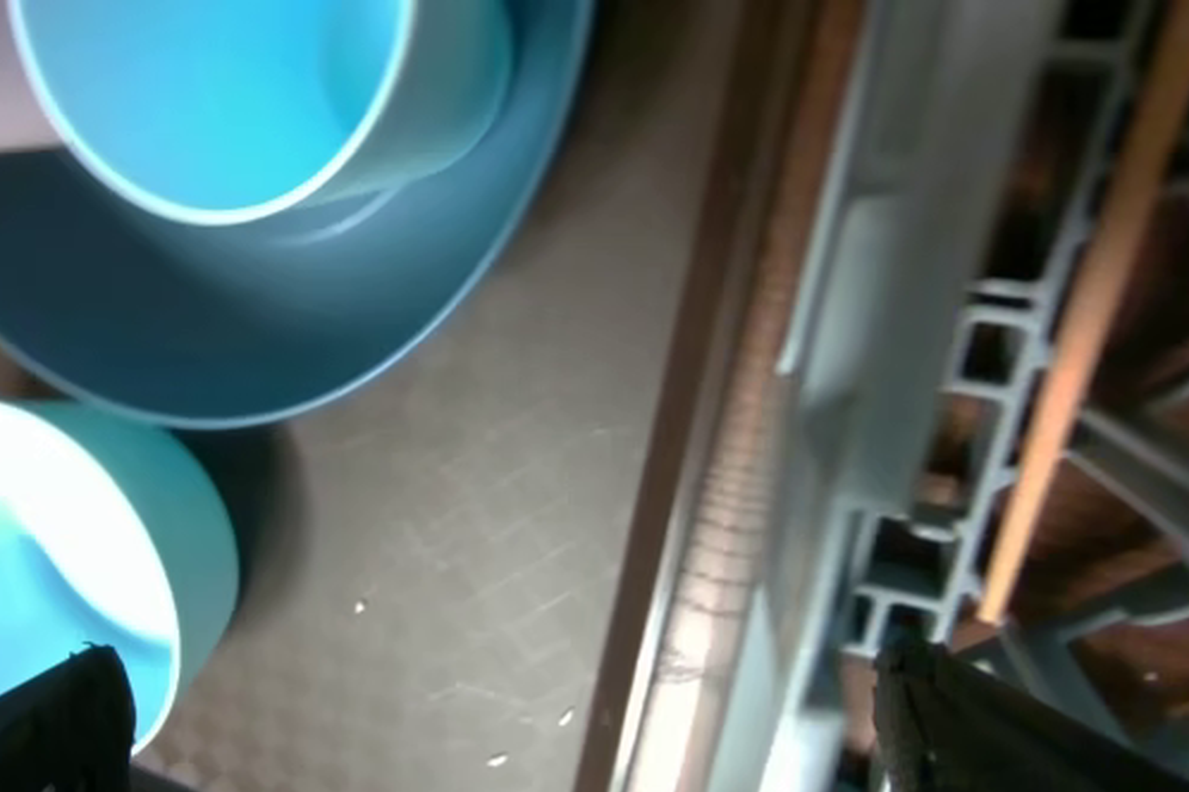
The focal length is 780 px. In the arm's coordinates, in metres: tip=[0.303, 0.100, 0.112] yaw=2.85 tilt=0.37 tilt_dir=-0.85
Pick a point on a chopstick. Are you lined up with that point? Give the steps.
Chopstick: at (1080, 311)
Spot straight below the gripper: (631, 455)
Offset right in the picture ≈ 0.089 m
Offset up in the picture ≈ 0.043 m
Picture right, in the arm's axes = (cos(yaw), sin(yaw)) = (cos(2.85), sin(2.85)) = (-0.958, 0.287)
Picture up, in the arm's axes = (-sin(yaw), cos(yaw)) = (-0.287, -0.958)
Move = offset right × picture right + offset up × picture up = 0.089 × (-0.958, 0.287) + 0.043 × (-0.287, -0.958) = (-0.098, -0.016) m
Goal = tip + move = (0.303, 0.100) + (-0.098, -0.016) = (0.205, 0.084) m
Distance to move = √((-0.098)² + (-0.016)²) = 0.099 m
Lined up (within 0.02 m)? 0.099 ≥ 0.02, so no
